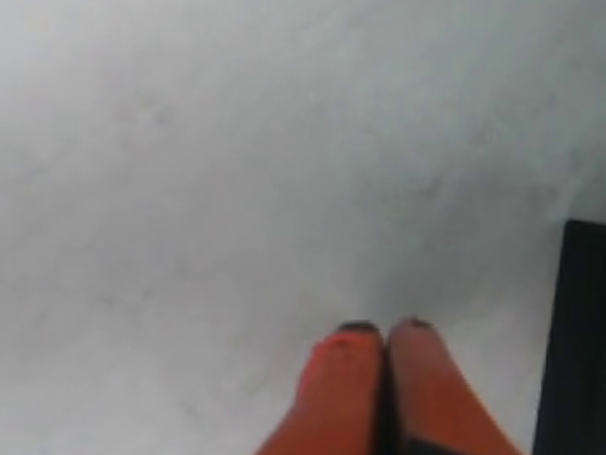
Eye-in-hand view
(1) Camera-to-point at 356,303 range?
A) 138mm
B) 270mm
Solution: A)
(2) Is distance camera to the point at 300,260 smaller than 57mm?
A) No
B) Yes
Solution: A)
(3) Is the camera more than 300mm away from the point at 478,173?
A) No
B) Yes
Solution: A)
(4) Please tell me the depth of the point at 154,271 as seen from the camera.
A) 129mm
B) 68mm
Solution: A)
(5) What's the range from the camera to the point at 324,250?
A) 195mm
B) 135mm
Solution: B)
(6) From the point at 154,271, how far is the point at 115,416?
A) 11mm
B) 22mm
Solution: B)
